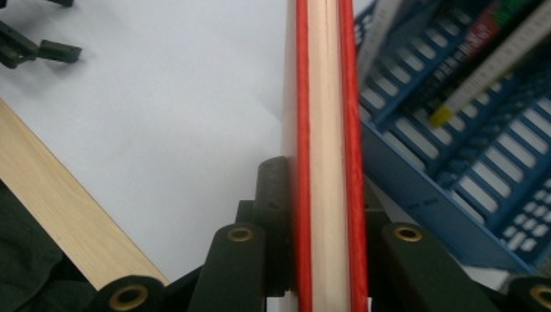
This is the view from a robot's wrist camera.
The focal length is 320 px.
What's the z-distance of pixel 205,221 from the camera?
The depth is 33.7 centimetres.
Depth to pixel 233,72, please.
Pixel 233,72 sits about 38.2 centimetres away.
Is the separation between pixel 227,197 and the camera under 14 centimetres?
no
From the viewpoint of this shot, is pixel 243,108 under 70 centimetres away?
yes
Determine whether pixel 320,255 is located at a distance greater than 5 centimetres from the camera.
yes
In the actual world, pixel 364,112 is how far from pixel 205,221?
~21.6 centimetres
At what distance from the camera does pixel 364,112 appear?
Somewhere near 36.9 centimetres.
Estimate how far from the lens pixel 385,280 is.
Maybe 7.3 centimetres.
